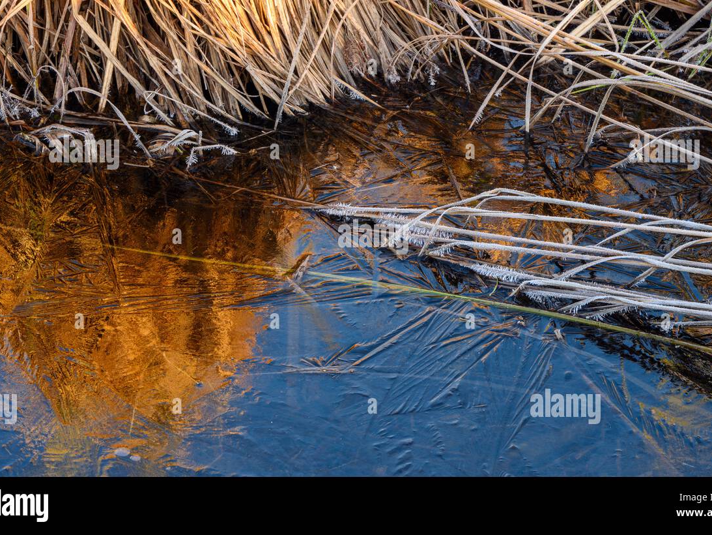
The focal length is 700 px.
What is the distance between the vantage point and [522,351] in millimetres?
2288

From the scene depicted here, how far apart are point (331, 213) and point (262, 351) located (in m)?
0.81

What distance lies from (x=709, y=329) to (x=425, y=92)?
2060 mm

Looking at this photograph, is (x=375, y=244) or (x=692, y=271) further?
(x=375, y=244)

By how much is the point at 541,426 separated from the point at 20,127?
289 centimetres

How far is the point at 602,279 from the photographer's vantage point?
2523mm

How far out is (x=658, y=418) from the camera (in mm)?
2062

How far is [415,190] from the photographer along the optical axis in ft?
10.0

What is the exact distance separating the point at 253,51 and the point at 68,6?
94cm

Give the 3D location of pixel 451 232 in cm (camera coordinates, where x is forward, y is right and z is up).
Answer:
(273, 37, 14)

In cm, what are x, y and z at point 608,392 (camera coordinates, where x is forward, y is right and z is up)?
(215, 78, -39)

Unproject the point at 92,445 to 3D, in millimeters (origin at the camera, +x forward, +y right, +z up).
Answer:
(2011, -749, -506)

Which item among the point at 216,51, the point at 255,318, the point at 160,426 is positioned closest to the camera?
the point at 160,426

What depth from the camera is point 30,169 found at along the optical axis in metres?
3.24

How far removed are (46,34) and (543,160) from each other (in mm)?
2586

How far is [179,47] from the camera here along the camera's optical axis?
3.50m

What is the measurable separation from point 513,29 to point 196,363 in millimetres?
2734

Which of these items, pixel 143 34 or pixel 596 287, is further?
pixel 143 34

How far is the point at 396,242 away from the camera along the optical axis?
270 centimetres

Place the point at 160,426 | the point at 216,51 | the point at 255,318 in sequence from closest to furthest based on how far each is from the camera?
the point at 160,426, the point at 255,318, the point at 216,51

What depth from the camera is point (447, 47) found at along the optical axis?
4097mm

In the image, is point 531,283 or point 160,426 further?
point 531,283

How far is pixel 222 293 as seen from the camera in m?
2.55
